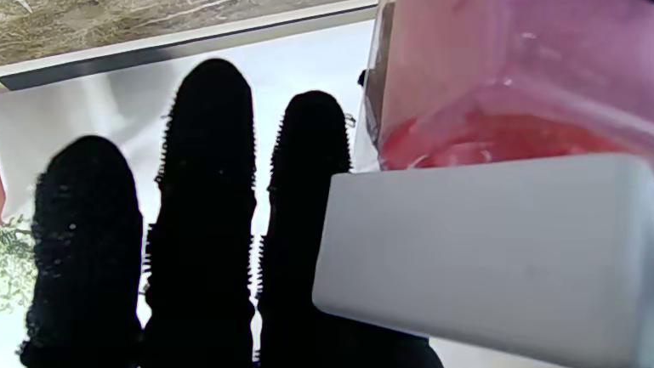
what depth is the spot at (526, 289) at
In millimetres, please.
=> 69
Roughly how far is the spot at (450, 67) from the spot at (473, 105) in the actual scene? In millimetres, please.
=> 9
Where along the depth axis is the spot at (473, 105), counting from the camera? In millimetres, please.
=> 85
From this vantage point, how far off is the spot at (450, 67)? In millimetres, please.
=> 89
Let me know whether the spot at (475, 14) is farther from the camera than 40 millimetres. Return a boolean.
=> True
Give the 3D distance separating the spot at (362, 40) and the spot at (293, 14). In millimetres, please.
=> 115
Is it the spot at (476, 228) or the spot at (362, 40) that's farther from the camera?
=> spot at (362, 40)
